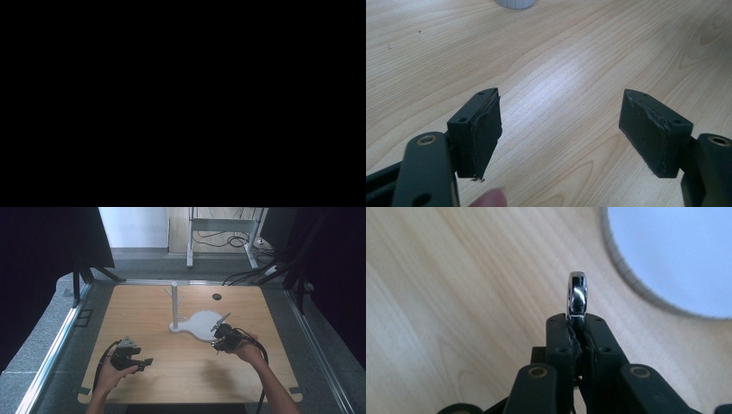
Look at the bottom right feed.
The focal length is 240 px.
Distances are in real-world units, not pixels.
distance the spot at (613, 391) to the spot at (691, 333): 137mm
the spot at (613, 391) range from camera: 77mm
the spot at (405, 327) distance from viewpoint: 184mm
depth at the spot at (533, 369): 74mm
